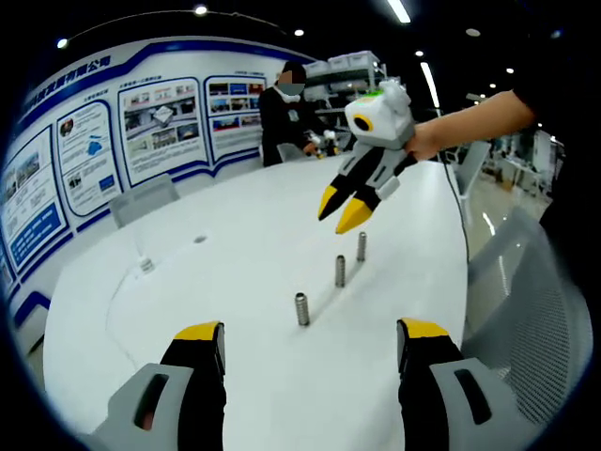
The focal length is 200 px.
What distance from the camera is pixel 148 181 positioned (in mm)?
819

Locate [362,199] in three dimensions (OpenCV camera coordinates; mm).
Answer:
(67, -36, 227)

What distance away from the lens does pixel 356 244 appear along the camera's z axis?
415mm

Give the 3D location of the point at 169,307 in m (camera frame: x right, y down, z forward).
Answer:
(-0.249, 0.140, 0.278)

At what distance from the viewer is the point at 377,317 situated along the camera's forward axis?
0.824 feet

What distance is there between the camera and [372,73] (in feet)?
5.360

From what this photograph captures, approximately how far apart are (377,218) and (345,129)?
2457 mm

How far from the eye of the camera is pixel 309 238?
1.488ft

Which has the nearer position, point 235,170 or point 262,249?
point 262,249

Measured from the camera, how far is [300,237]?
46.0 centimetres

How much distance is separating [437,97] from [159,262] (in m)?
5.606

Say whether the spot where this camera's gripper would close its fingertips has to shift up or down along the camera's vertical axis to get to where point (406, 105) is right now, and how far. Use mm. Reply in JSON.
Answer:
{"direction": "up", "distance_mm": 204}

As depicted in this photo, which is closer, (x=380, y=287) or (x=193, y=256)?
(x=380, y=287)

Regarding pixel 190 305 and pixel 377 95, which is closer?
pixel 377 95

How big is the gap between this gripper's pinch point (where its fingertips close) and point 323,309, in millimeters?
172

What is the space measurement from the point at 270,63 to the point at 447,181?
9.329 ft

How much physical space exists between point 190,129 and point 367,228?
85.99 inches

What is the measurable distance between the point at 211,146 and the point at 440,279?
7.943ft

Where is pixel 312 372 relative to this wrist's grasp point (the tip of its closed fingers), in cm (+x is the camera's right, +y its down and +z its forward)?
(0.3, 10.9, 7.5)

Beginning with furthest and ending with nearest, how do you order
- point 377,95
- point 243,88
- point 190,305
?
point 243,88 > point 190,305 > point 377,95

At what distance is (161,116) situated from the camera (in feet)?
4.523

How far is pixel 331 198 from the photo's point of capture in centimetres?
25.7

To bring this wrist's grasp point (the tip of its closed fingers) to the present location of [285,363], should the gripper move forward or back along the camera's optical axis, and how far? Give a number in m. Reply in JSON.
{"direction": "forward", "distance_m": 0.088}

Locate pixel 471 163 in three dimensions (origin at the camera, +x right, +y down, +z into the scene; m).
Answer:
(0.988, -0.397, 0.832)

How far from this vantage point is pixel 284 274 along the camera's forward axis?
0.352m

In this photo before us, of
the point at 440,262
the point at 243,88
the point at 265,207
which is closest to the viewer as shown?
the point at 440,262

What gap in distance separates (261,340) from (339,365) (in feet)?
0.353
